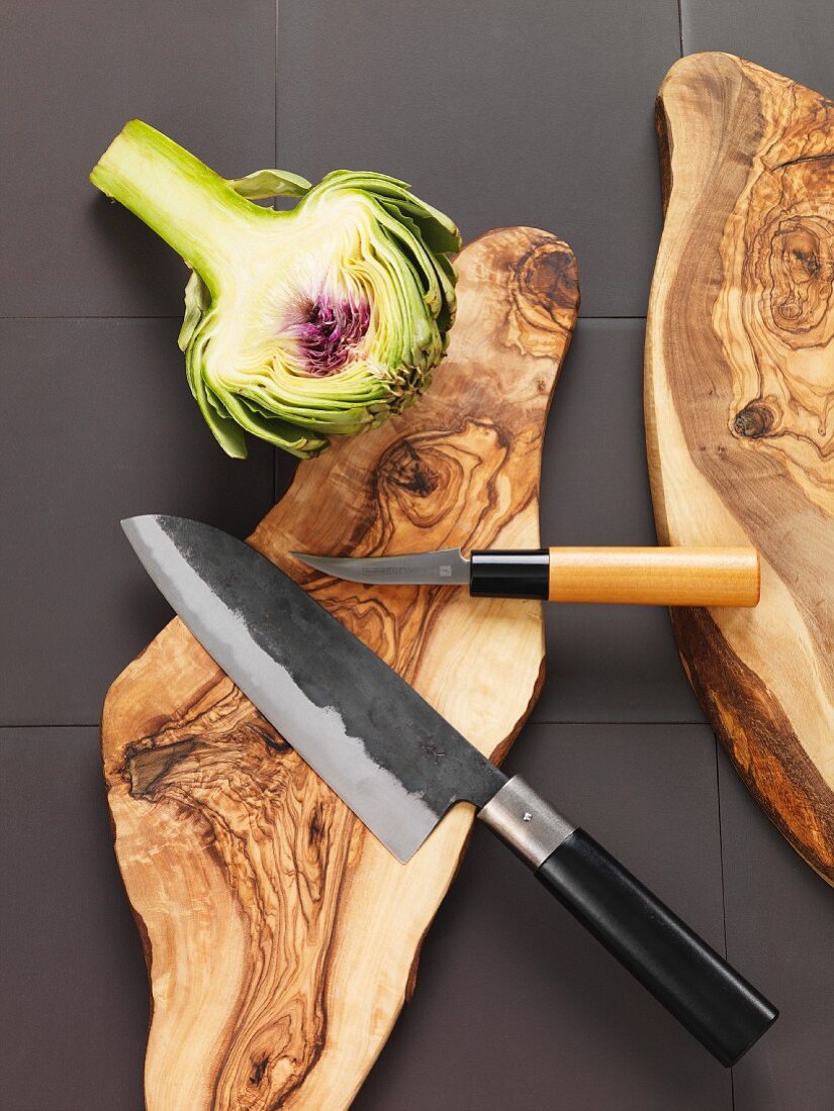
Tell me the distance between the camera and the spot at [369, 320]. Use mm.
About 547 mm
700 mm: is the half artichoke at [293, 290] farther than that from the camera? Return a boolean.
False
does the camera sit more than 240 mm from the wooden knife handle at [621, 575]
Return a boolean.
True
i need the depth for the santoku knife at [425, 766]
Use mm.
About 557 mm
In the actual world, the half artichoke at [293, 290] is how far from the santoku knife at [425, 766] (mm)?
About 183 mm
Along the viewing direction, how far away is the black knife handle at [634, 925] (mm)?
About 539 mm
Let me check the distance from the wooden knife handle at [621, 575] to the black knife handle at [634, 925]. Use mm.
About 127 mm
